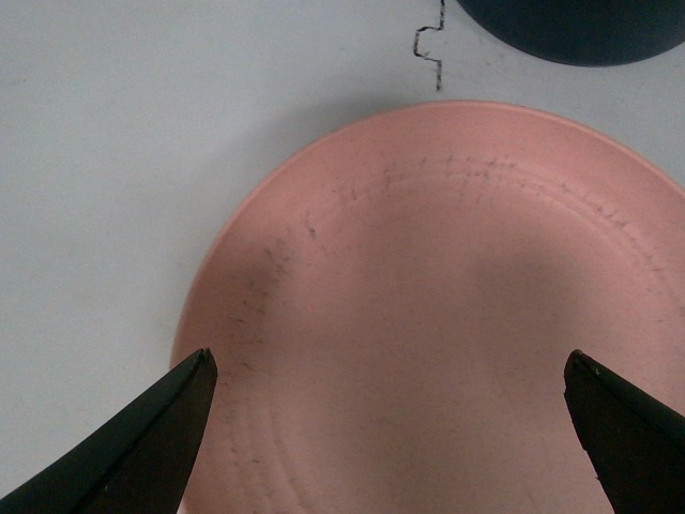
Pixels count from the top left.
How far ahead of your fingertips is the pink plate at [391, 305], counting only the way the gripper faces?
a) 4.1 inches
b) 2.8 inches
b)
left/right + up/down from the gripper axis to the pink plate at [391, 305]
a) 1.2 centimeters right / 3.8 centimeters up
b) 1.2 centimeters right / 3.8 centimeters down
b)
